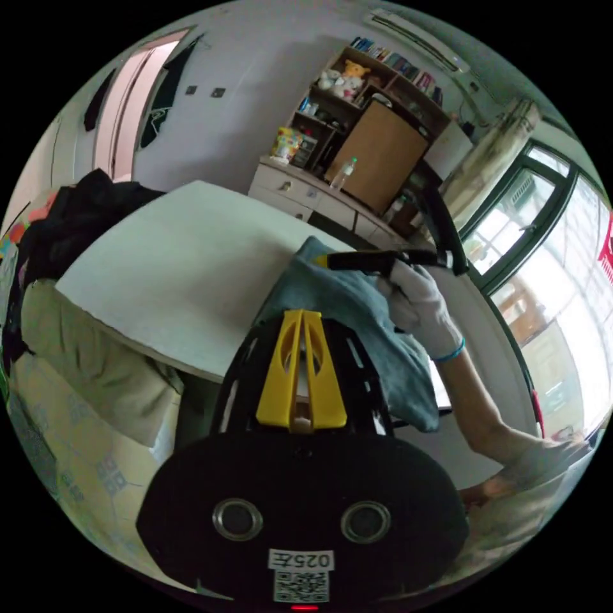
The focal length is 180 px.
[request] Need to know if the spot at pixel [221, 247] is further from the camera than the spot at pixel [394, 208].
[reply] No
[request] Need to know if the spot at pixel [361, 376] is further from the camera than the spot at pixel [188, 248].
[reply] No
[request] Need to know if the spot at pixel [331, 203] is further from the camera than the spot at pixel [156, 248].
[reply] Yes
[request] How far is the spot at pixel [348, 204] from where the picture was taken?
[reply] About 1.002 m
[request] What's the straight distance from the spot at pixel [361, 376] over to the spot at pixel [394, 208]?
[reply] About 1.426 m
